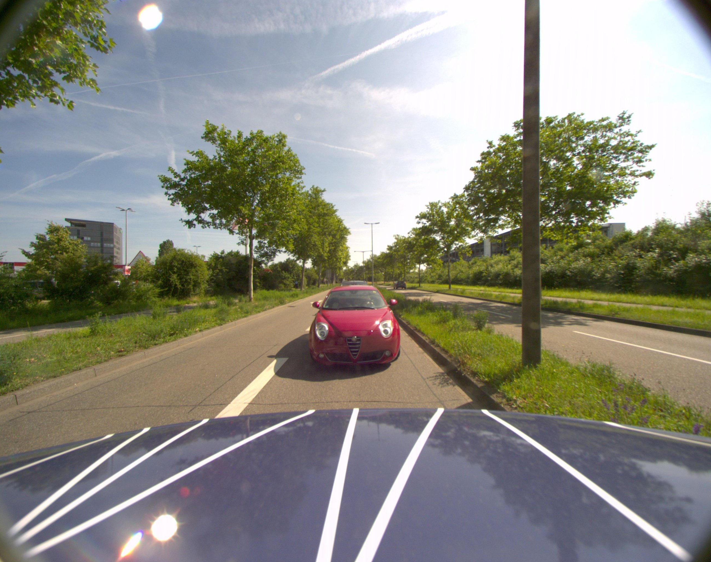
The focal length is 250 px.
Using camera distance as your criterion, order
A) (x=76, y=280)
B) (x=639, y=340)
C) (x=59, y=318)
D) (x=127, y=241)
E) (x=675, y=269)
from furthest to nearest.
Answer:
(x=127, y=241), (x=675, y=269), (x=76, y=280), (x=59, y=318), (x=639, y=340)

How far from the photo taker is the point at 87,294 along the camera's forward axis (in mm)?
13265

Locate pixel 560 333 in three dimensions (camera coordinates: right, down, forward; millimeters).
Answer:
(6463, 1673, 7855)

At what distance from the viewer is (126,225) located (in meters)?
36.3

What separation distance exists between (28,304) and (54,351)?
9.17 metres

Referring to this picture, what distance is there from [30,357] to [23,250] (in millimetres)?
20528

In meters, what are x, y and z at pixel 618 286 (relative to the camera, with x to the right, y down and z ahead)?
(22.56, 0.52, 21.37)

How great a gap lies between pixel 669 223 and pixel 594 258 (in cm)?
620

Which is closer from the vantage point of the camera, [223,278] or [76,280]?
[76,280]

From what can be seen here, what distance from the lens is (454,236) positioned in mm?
29514

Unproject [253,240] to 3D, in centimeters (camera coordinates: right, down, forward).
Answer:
(-636, -250, 1561)

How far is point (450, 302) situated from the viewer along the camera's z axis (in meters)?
18.1

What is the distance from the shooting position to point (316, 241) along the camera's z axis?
87.5ft

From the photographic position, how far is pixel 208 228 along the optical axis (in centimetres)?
1561

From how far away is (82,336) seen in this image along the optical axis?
24.5 feet

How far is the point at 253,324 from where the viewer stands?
1019 cm

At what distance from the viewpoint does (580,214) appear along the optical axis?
12.3 metres

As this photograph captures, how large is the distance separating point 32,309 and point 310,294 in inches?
683

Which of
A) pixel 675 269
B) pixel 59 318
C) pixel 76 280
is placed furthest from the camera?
pixel 675 269

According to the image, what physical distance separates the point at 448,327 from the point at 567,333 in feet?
13.8

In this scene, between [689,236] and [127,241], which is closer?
[689,236]

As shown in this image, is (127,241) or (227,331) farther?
(127,241)

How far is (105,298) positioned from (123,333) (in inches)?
422
